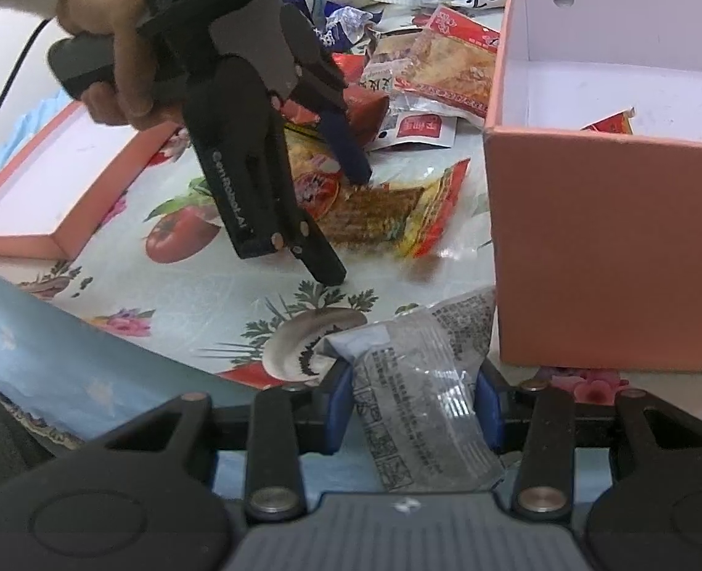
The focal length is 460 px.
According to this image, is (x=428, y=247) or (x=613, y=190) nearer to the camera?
(x=613, y=190)

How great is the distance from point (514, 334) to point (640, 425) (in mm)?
103

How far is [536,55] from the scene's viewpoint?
368mm

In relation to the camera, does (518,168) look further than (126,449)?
Yes

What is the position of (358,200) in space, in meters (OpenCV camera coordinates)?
(0.004, -0.056, 0.296)

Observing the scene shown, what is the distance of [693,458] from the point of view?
0.053m

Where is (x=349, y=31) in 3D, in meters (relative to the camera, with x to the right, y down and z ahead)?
(-0.009, -0.293, 0.474)

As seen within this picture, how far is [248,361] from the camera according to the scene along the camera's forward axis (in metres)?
0.232

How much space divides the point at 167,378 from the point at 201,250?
0.097m

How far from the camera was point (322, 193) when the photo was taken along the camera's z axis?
0.308m

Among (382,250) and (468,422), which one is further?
(382,250)

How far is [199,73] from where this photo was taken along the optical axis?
196 mm

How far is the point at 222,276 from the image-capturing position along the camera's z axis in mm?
282

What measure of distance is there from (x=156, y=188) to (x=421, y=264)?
0.870 feet

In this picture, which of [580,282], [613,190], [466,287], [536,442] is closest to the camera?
[536,442]

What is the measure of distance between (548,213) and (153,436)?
4.54 inches

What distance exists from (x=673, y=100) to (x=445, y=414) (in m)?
0.342

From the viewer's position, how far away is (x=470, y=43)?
37.8 centimetres

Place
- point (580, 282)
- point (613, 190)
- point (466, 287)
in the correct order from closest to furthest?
1. point (613, 190)
2. point (580, 282)
3. point (466, 287)

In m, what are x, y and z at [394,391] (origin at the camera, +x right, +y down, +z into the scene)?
(0.012, 0.031, 0.133)

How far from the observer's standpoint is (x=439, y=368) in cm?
13.3

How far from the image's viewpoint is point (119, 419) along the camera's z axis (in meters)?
0.249

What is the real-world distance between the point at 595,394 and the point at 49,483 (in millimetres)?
190
